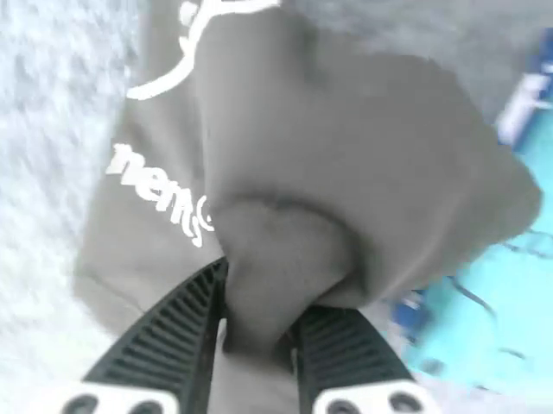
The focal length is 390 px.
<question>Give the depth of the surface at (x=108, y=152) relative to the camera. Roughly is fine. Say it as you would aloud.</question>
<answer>nineteen centimetres</answer>
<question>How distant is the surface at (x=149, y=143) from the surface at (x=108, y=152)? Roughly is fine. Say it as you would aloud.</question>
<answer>three centimetres</answer>
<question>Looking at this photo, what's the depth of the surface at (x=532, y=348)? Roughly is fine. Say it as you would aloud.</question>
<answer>eighteen centimetres</answer>
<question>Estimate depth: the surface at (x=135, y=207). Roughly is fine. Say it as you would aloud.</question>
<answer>nineteen centimetres</answer>
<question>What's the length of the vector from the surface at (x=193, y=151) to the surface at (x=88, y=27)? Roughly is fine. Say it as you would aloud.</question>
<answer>seven centimetres</answer>
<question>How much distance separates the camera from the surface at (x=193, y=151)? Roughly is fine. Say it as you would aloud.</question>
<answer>seventeen centimetres</answer>
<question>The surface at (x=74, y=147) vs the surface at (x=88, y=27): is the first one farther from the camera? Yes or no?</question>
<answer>yes</answer>
